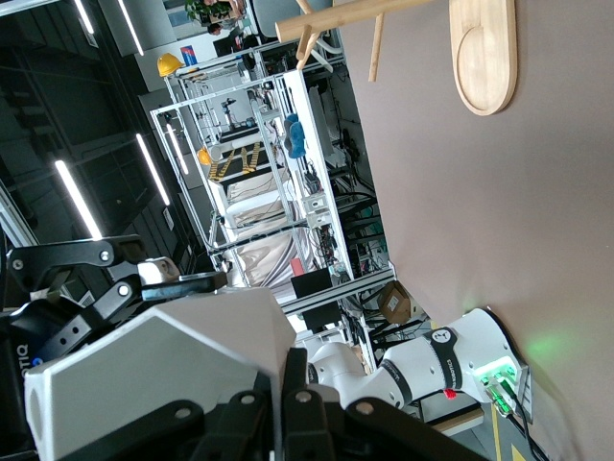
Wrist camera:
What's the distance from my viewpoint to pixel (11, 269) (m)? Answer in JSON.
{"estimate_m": 0.234}
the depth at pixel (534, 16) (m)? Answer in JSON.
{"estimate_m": 0.451}
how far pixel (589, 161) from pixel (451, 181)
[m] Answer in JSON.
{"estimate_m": 0.360}
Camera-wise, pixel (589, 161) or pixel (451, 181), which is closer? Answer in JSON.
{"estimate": "pixel (589, 161)"}
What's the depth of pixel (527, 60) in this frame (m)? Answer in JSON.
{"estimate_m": 0.484}
